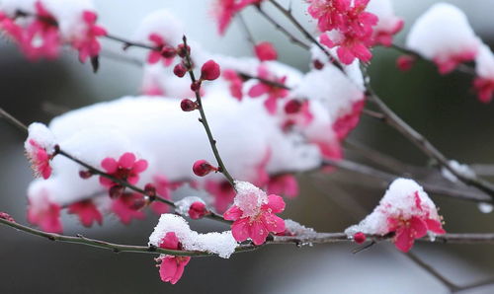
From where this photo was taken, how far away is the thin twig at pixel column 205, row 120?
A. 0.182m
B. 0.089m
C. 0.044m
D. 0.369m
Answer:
D.
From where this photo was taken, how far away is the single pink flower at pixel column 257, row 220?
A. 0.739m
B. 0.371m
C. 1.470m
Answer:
B.
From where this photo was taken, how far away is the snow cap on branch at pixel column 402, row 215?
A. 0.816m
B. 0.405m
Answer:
B.
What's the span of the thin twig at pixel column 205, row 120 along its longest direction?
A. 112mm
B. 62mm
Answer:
B.
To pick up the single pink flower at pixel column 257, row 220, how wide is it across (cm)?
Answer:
2.2cm
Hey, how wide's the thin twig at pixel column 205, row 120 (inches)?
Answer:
0.1in
